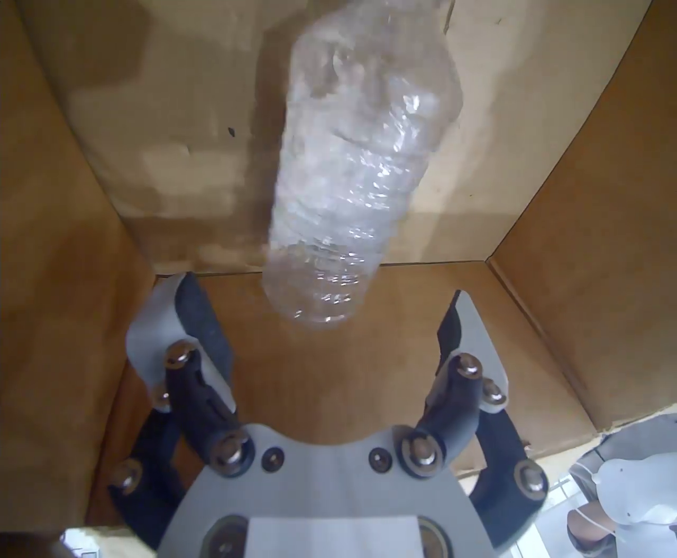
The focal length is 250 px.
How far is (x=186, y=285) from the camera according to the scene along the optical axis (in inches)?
4.02

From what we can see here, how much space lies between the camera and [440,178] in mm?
169

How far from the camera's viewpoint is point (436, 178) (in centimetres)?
16.9

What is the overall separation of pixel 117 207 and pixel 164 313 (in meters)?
0.11

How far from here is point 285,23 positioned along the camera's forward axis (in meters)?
0.10

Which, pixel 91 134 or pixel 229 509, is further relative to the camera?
pixel 91 134

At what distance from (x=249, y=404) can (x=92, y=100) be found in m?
0.17

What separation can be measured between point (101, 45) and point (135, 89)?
0.02 meters

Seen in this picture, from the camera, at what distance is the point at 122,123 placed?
0.12m

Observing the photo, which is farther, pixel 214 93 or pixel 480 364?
pixel 214 93

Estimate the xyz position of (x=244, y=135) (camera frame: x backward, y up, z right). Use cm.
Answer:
(-13.5, 7.9, -4.6)

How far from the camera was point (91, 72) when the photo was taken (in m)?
0.10

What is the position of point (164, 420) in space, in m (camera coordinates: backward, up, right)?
(-0.079, -0.045, -0.053)

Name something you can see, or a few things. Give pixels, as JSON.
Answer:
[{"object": "clear plastic bottle", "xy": [359, 158]}]

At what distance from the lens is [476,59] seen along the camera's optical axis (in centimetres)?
12.2

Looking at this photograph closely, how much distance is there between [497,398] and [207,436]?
3.48 inches

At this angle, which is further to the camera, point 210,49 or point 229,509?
point 210,49

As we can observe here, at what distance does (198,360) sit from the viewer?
79 mm
